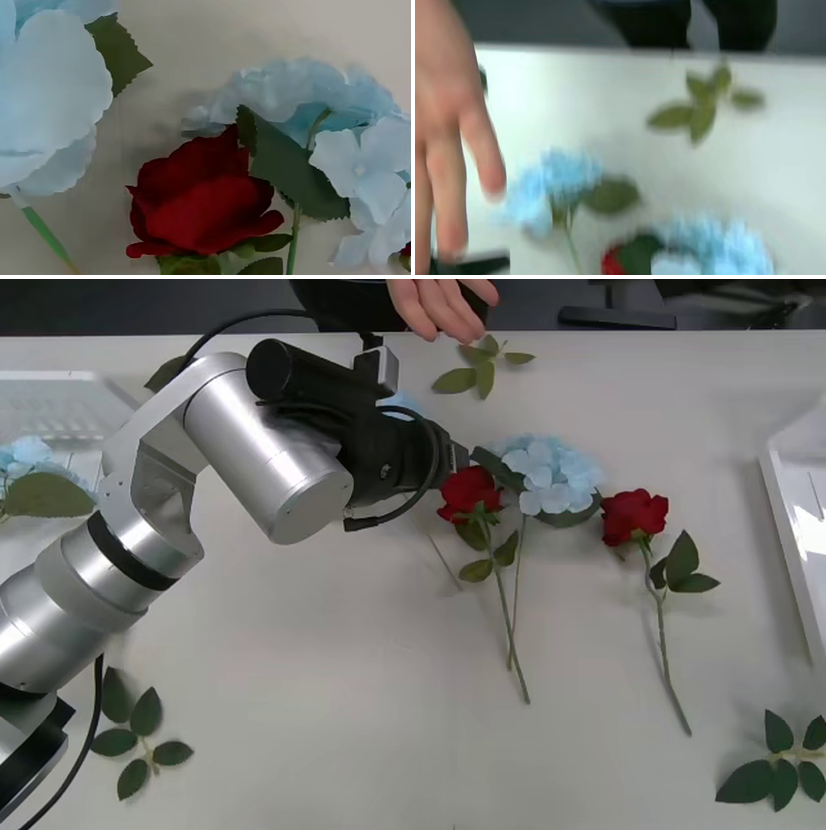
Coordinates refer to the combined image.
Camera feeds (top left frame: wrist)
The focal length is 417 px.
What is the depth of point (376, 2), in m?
0.381
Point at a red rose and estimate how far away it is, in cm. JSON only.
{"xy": [201, 201], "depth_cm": 20.9}
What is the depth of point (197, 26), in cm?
29.4
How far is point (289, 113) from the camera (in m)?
0.236
